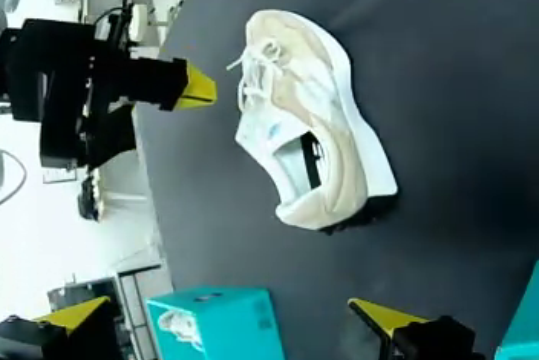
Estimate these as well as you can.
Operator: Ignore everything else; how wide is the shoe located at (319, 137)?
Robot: ~133 millimeters
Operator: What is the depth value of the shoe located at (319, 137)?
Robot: ~288 millimeters
